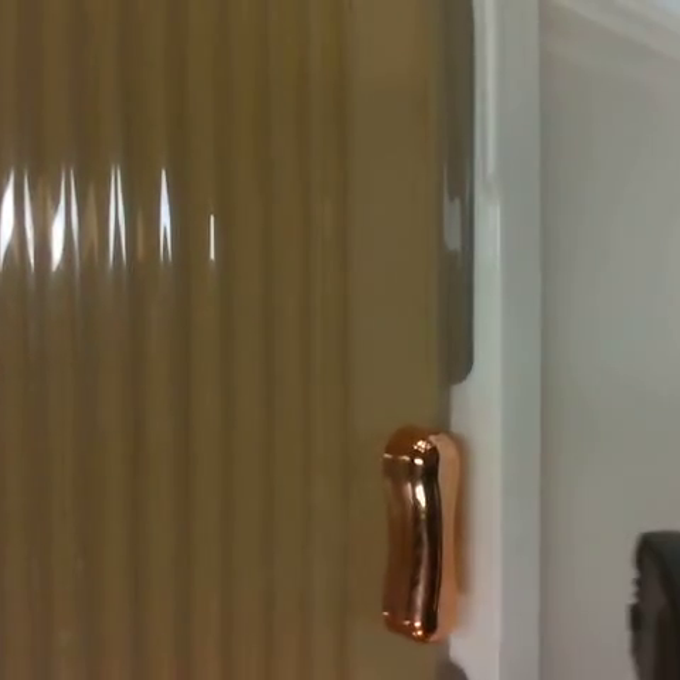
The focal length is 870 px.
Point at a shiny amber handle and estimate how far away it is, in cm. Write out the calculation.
Position in the image: (420, 456)
Opposite edges: (421, 429), (421, 641)
Size in pixels = 641 - 429 = 212 px
Actual size ≈ 4.6 cm
Depth = focal length × actual size / size in pixels = 870 × 4.6 / 212 = 18.9 cm
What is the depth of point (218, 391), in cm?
17.3
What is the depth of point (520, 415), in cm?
18.2
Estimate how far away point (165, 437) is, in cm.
16.9
